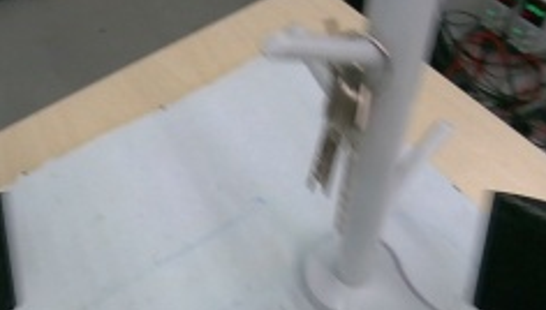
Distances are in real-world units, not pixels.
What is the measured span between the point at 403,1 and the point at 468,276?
218mm

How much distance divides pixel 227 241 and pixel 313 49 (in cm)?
22.4

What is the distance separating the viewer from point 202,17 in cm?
157.4

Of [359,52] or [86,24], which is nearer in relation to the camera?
[359,52]

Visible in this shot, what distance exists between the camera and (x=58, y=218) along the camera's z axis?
364 mm

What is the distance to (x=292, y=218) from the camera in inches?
14.03

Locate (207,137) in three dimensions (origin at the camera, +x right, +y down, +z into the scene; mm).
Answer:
(-54, -14, 407)

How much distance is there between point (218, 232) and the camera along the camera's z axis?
0.351m

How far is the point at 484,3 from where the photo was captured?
1572 millimetres

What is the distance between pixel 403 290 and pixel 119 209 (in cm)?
20.5

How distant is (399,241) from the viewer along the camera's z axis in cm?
34.2

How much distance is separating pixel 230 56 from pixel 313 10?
101 millimetres

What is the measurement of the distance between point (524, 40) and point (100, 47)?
44.95 inches

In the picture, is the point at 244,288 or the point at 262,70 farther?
the point at 262,70

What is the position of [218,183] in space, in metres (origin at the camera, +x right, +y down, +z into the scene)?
(-0.042, 0.022, 0.378)

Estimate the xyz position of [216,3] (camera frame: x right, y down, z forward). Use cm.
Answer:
(-18.4, -47.5, 161.2)

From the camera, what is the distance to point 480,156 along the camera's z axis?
402mm

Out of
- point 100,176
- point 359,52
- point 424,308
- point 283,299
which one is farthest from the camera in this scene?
point 100,176

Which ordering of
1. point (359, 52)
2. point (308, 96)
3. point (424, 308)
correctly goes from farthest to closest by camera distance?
point (308, 96) > point (424, 308) > point (359, 52)

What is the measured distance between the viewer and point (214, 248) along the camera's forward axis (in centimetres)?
34.4

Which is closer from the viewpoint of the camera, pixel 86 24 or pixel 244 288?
pixel 244 288

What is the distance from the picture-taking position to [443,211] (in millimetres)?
355

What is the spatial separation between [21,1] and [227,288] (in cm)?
173.2
